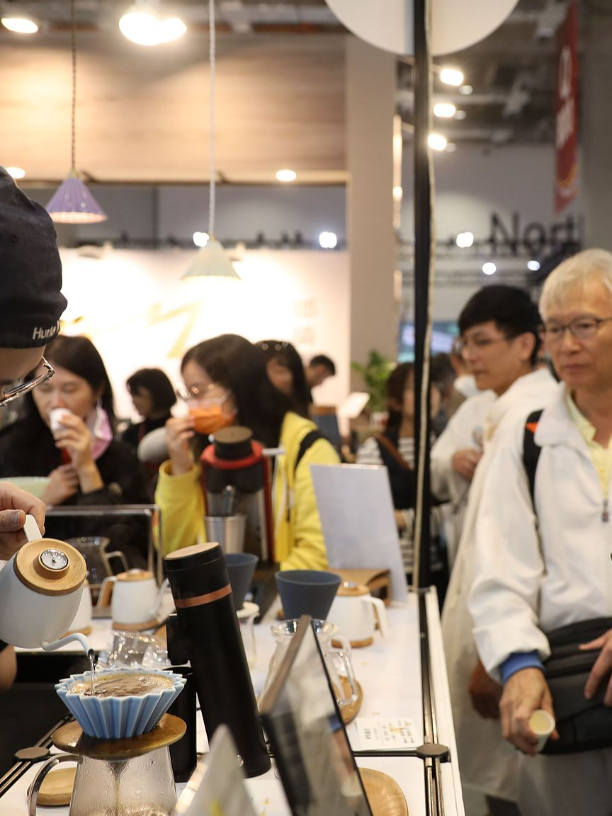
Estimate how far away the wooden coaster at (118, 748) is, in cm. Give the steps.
Endpoints: (52, 740), (186, 730)
Actual size ≈ 16.4 cm
Apparent size = √((186 − 52)² + (740 − 730)²) = 134 px
Focal length ≈ 930 px
Depth = focal length × actual size / apparent size = 930 × 16.4 / 134 = 113.8 cm
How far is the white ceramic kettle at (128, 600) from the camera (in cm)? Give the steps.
Endpoints: (132, 569), (132, 631)
Actual size ≈ 15.8 cm
Apparent size = 631 − 569 = 62 px
Depth = focal length × actual size / apparent size = 930 × 15.8 / 62 = 237.0 cm
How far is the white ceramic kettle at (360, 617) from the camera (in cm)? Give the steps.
Endpoints: (354, 581), (354, 647)
Actual size ≈ 16.4 cm
Apparent size = 647 − 581 = 66 px
Depth = focal length × actual size / apparent size = 930 × 16.4 / 66 = 231.1 cm
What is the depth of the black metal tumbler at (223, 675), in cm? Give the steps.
Endpoints: (194, 544), (247, 776)
Actual size ≈ 33.8 cm
Apparent size = √((247 − 194)² + (776 − 544)²) = 238 px
Depth = focal length × actual size / apparent size = 930 × 33.8 / 238 = 132.1 cm
